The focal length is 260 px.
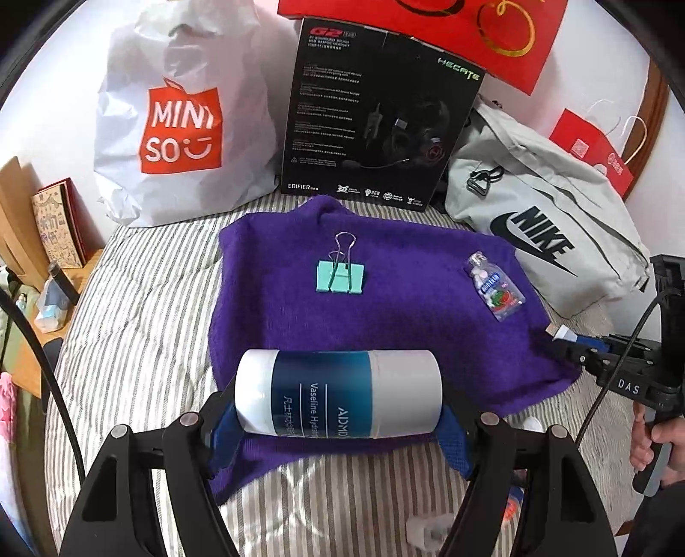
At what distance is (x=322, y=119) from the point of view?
244 millimetres

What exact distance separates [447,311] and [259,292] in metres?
0.183

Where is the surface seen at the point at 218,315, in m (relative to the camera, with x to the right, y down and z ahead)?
(-0.086, 0.013, 0.174)

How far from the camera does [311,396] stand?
8.5 cm

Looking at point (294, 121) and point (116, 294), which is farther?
point (294, 121)

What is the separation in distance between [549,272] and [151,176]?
49.0 cm

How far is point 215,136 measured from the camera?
0.177 metres

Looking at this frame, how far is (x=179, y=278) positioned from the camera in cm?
22.6

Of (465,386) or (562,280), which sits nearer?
(465,386)

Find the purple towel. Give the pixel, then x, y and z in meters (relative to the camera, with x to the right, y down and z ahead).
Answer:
[385, 300], at (0.044, 0.003, 0.245)

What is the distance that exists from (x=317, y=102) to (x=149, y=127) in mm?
174

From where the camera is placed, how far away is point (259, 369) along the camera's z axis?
0.089 meters

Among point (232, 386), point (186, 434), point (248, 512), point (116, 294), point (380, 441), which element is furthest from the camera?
point (116, 294)

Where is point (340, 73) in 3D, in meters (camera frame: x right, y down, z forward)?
(0.002, -0.230, 0.198)

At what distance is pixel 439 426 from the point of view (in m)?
0.087

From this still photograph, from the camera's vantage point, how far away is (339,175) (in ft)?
1.012

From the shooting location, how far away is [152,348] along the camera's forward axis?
0.181 m

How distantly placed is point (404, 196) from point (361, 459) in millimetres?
321
